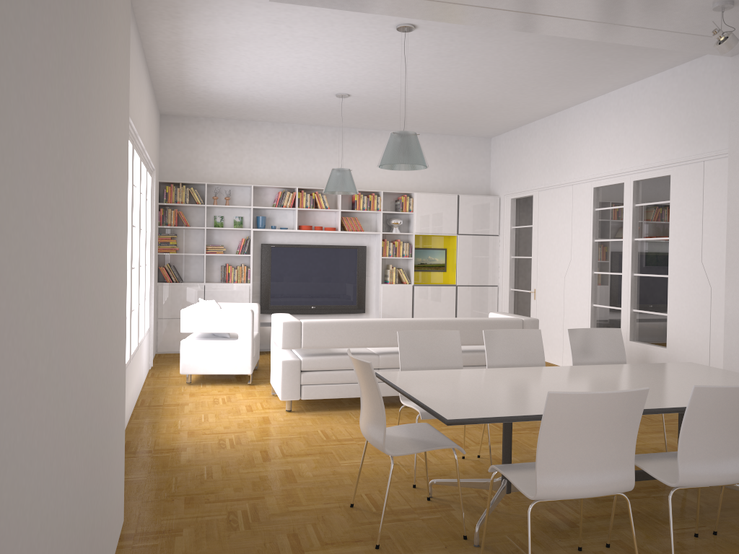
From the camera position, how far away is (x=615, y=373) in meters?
4.16

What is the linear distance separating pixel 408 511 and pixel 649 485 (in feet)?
5.50

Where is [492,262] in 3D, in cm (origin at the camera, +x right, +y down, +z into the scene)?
(202, -2, 1051)

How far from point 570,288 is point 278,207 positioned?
4.36 metres

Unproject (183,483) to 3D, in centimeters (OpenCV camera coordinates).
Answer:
(-117, 139, 404)

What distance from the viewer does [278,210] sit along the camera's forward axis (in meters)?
9.88

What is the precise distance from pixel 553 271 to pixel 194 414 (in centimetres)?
537

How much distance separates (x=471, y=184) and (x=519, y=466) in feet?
26.9

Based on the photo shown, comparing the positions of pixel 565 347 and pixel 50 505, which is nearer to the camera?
pixel 50 505

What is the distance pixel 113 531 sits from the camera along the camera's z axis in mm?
3017

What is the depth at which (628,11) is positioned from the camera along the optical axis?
4.78m

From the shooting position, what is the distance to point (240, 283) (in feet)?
31.3

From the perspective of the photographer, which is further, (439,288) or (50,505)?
(439,288)

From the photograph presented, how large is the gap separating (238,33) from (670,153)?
15.0 ft

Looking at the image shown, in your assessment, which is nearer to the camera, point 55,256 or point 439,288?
point 55,256

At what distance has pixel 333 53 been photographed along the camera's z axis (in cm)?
646

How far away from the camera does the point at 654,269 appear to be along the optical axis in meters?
7.04

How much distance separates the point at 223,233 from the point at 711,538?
7.71 meters

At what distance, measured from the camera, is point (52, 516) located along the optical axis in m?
1.69

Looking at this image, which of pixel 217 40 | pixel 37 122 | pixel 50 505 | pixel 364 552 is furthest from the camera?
pixel 217 40

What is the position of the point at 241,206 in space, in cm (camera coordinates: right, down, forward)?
(-189, -84, 946)

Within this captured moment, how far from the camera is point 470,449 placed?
4.87 metres

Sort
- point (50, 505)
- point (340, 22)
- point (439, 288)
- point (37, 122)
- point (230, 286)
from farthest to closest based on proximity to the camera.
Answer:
point (439, 288), point (230, 286), point (340, 22), point (50, 505), point (37, 122)
